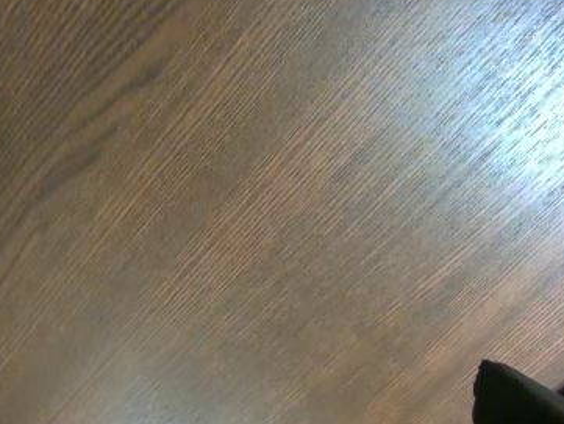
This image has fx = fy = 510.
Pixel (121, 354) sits 28.1 centimetres from the camera.
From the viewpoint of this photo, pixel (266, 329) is 29.0 centimetres away.
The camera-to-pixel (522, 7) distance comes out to 24.5 centimetres.
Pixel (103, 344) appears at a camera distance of 27.7 centimetres.
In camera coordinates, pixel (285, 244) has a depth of 27.1 centimetres.
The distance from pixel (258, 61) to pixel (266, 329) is 14.7 centimetres.
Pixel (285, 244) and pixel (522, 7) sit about 15.6 centimetres from each other.
